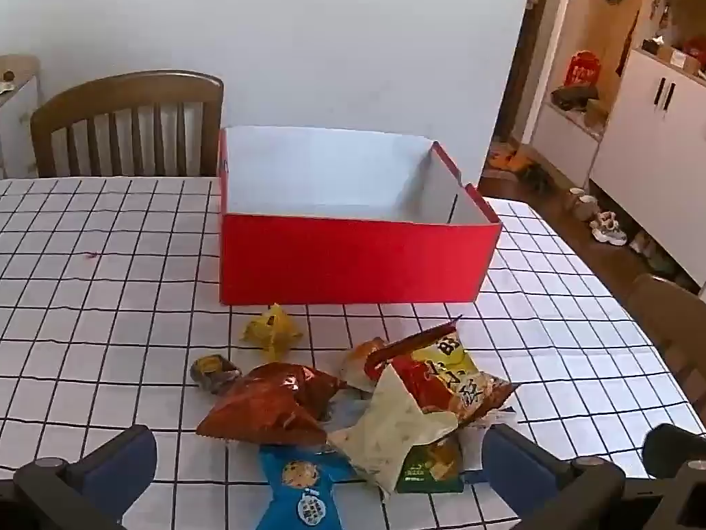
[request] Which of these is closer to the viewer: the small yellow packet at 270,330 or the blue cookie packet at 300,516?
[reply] The blue cookie packet.
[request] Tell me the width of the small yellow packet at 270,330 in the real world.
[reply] Roughly 1.6 inches.
